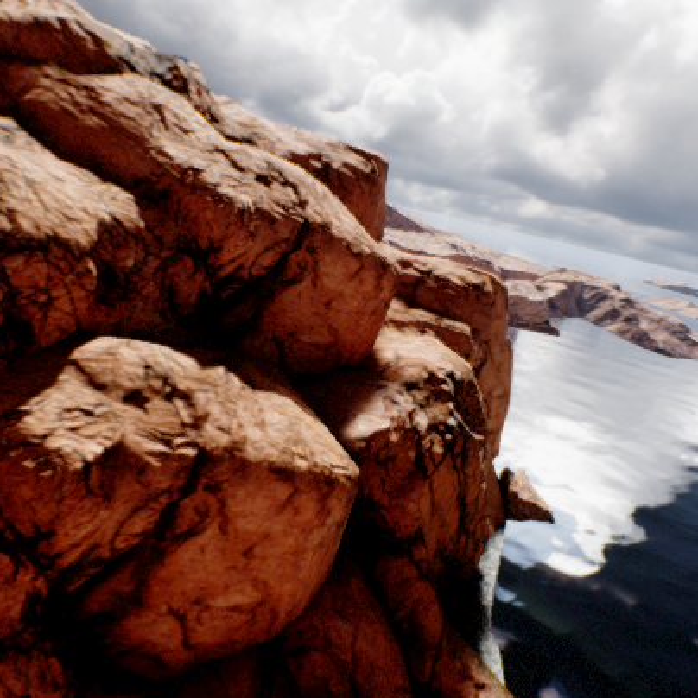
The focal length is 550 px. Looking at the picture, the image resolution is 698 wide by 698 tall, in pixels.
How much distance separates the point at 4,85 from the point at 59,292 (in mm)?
13647

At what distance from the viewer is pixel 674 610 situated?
141ft

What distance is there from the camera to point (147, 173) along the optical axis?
95.0 ft

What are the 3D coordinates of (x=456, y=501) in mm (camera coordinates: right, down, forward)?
(7130, 10117, 36301)

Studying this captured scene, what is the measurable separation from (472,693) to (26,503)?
2571 centimetres

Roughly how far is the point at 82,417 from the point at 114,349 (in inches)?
153

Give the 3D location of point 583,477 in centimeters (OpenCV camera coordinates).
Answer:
(2622, 1444, 6151)

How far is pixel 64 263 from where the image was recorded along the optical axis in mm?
22359

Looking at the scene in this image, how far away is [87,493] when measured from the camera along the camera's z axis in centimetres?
1962

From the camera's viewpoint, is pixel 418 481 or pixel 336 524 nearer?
pixel 336 524

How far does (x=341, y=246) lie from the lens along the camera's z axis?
34445 millimetres

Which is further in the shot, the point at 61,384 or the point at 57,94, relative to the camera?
the point at 57,94

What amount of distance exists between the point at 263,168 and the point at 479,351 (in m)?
29.8

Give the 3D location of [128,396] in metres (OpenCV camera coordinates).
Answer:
(-8.91, 1.93, 22.38)

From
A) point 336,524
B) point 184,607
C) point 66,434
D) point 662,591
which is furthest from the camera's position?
point 662,591

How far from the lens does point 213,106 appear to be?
116ft

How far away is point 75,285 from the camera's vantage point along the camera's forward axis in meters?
22.8

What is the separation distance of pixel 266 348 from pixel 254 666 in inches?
680

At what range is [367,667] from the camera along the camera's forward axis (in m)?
27.2

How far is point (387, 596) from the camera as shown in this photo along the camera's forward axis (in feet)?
103

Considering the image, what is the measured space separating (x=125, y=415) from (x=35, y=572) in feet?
20.4

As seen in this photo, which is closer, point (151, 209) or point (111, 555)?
point (111, 555)

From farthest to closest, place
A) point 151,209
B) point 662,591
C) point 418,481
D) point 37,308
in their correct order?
point 662,591 > point 418,481 > point 151,209 > point 37,308
